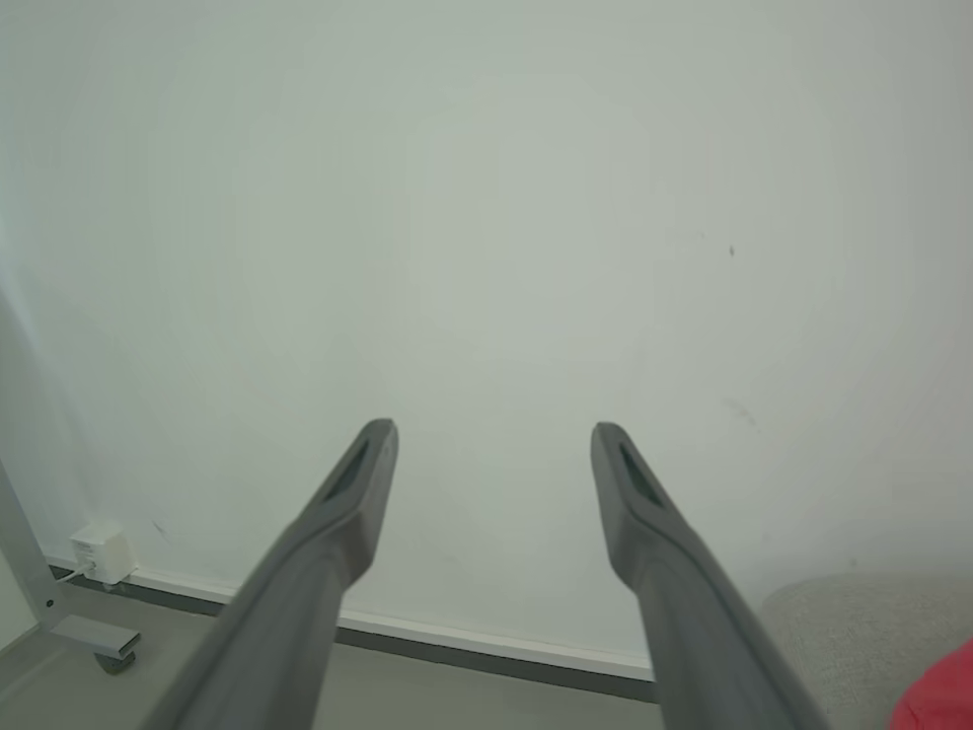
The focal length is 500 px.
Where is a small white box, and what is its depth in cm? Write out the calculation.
Pixel: (99, 543)
Edge pixels: (90, 525), (116, 582)
Span in the image = sqrt((116 - 90)**2 + (582 - 525)**2) = 63 px
Actual span ~ 11.5 cm
Distance from the camera = focal length * actual span / span in the image = 500 * 11.5 / 63 = 91.3 cm
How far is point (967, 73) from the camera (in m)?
0.363
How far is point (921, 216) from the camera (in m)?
0.405
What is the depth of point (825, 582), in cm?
41.3
